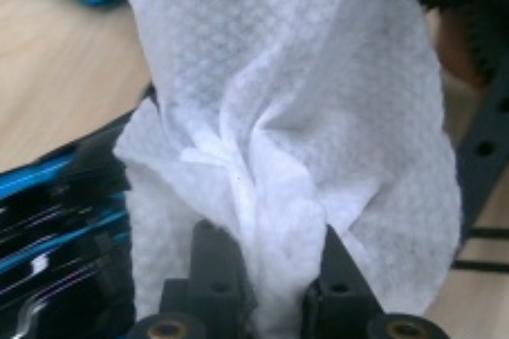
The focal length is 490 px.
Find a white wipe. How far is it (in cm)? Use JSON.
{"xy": [299, 124], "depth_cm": 10.5}
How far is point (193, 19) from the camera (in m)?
0.10
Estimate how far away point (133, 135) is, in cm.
10.1
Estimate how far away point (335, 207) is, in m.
0.10
